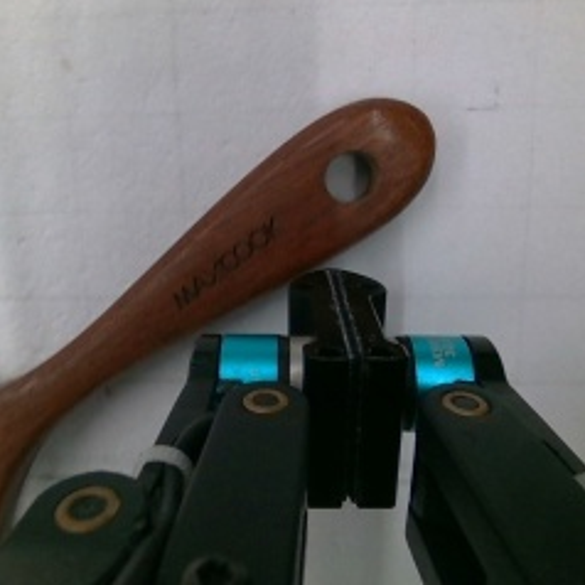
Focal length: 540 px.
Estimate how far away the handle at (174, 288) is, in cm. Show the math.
Actual size ~ 10.1 cm
Opposite edges: (11, 397), (426, 121)
Size in pixels = sqrt((426 - 11)**2 + (397 - 121)**2) = 498 px
Depth = focal length * actual size / size in pixels = 540 * 10.1 / 498 = 11.0 cm
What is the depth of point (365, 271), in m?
0.115
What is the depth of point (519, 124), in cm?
10.7
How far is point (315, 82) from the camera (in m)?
0.107
